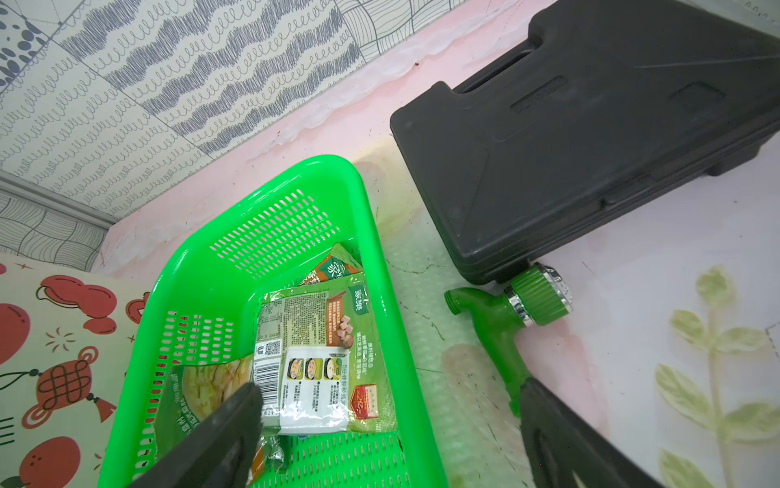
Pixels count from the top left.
If the gripper moved left, as seen from its wrist camera, would that carry it toward the green plastic tap @ (x=534, y=300)?

no

If this picture were projected onto a translucent screen, which side would the green plastic tap @ (x=534, y=300) be on for someone watching from behind it: right or left?

left

